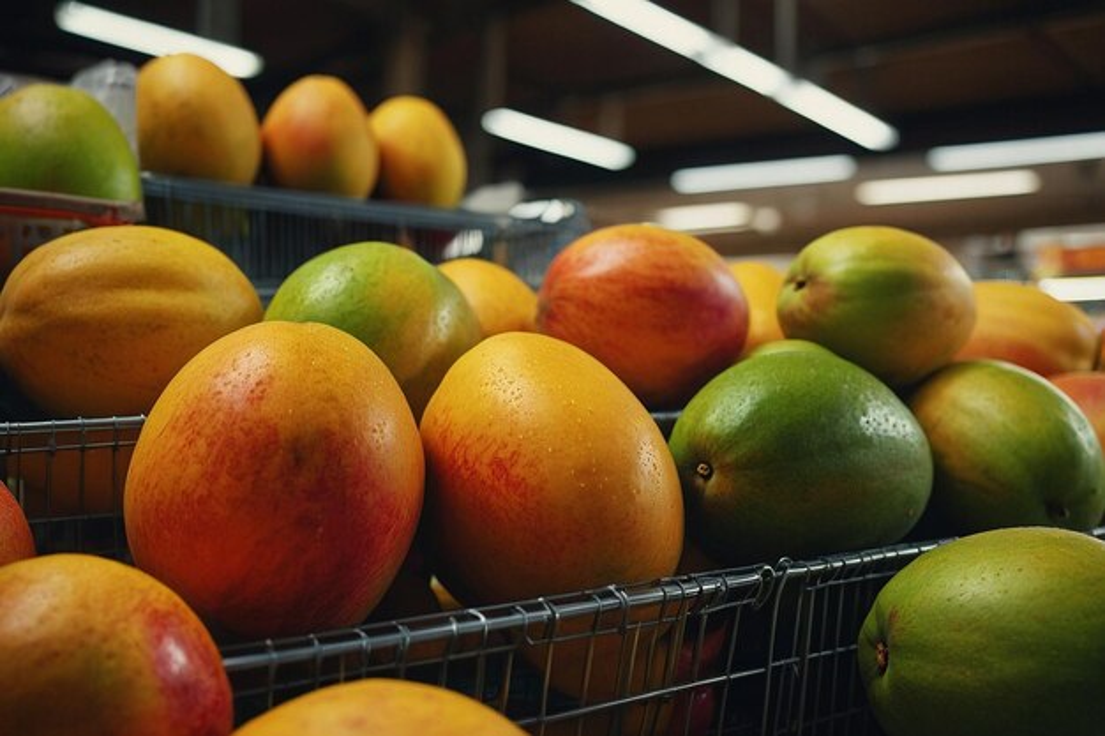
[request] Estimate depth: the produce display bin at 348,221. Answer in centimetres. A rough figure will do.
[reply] 111 cm
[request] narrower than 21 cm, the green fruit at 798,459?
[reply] yes
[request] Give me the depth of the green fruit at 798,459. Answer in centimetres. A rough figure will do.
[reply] 66 cm
